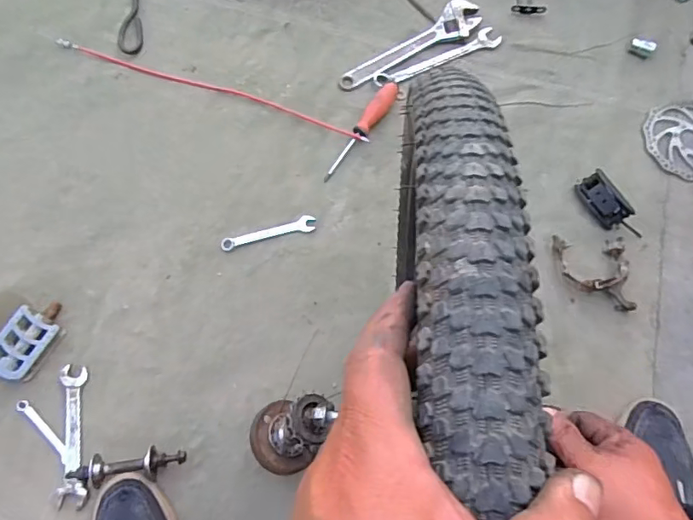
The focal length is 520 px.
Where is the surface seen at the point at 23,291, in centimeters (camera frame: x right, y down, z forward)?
(-44.6, 4.3, 71.5)

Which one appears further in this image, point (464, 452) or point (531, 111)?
point (531, 111)

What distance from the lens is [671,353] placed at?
28.78 inches

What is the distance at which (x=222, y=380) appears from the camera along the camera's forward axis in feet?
2.31

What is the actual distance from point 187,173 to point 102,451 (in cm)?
40.3

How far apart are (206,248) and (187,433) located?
0.843ft

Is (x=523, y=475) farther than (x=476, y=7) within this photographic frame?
No

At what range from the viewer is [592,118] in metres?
0.86

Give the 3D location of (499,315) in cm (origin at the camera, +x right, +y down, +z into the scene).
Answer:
(5.4, 2.0, 18.2)

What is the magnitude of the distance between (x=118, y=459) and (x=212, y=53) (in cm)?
63.8

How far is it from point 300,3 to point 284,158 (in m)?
0.30

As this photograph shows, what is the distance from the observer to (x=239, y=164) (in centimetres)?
80.3

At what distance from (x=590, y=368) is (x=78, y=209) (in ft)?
2.50

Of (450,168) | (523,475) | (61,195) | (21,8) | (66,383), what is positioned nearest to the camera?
(523,475)

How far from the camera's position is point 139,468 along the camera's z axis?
0.65 m

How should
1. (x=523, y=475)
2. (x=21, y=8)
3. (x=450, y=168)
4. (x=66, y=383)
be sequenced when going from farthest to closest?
1. (x=21, y=8)
2. (x=66, y=383)
3. (x=450, y=168)
4. (x=523, y=475)

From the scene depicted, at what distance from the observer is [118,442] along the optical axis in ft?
2.20

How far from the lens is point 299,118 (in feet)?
2.73

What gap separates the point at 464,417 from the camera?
172mm

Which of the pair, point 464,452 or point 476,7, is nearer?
point 464,452

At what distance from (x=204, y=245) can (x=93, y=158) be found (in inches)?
8.71

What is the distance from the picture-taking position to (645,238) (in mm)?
792

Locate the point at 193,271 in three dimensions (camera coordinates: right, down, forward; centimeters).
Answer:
(-22.0, 1.7, 74.5)
